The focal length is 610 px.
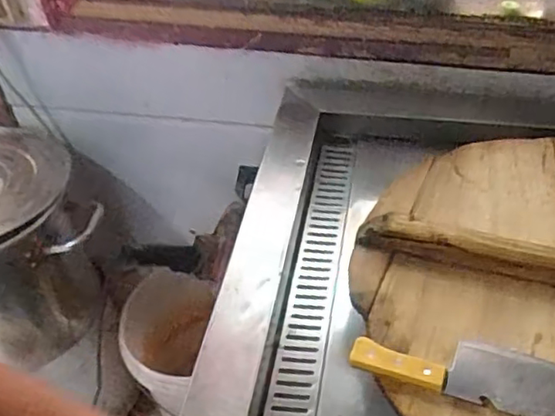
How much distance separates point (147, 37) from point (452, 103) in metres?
0.507

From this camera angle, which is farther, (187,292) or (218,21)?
(187,292)

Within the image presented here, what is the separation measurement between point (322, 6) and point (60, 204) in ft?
1.811

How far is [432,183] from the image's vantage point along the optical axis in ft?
2.617

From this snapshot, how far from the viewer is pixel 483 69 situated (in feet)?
3.041

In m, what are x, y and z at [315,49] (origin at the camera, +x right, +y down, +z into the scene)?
(0.065, -0.254, 0.979)

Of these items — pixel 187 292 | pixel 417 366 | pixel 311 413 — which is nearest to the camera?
pixel 417 366

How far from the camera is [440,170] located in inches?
31.38

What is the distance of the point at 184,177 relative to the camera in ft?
3.971

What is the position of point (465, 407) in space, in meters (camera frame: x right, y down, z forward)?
(0.179, 0.191, 0.552)

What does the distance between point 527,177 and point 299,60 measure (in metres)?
0.429

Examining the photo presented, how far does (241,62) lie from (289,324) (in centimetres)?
47.3

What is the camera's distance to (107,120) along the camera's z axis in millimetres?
1174

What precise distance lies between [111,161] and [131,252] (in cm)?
22.7

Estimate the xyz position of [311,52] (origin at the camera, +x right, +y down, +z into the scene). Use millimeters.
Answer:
(59, -250, 986)

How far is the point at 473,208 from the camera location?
0.767 meters

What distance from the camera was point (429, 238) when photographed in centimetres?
67.0

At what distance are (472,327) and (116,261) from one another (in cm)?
89.4

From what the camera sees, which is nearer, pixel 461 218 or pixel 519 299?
pixel 519 299

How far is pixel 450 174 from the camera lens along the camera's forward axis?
0.791 metres

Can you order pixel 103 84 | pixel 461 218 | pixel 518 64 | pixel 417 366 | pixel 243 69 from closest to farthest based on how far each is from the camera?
1. pixel 417 366
2. pixel 461 218
3. pixel 518 64
4. pixel 243 69
5. pixel 103 84

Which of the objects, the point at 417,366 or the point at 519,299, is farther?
the point at 519,299

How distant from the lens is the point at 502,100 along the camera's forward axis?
0.961 metres
